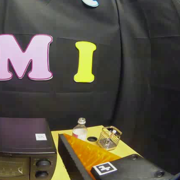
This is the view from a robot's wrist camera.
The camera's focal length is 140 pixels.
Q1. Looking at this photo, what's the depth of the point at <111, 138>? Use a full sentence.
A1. Measured from the camera, the point at <111, 138> is 61.1 cm away.

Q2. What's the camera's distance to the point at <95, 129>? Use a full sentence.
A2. From the lens, the point at <95, 129> is about 82.6 cm away.

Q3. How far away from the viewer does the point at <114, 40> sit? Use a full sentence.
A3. The point at <114, 40> has a depth from the camera of 108.9 cm.

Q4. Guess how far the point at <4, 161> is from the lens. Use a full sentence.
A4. The point at <4, 161> appears at a camera distance of 24.9 cm.

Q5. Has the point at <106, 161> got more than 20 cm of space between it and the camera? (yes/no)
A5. No

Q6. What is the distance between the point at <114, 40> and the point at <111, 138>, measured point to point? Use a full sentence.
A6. In the real scene, the point at <114, 40> and the point at <111, 138> are separated by 84.9 cm, point to point.

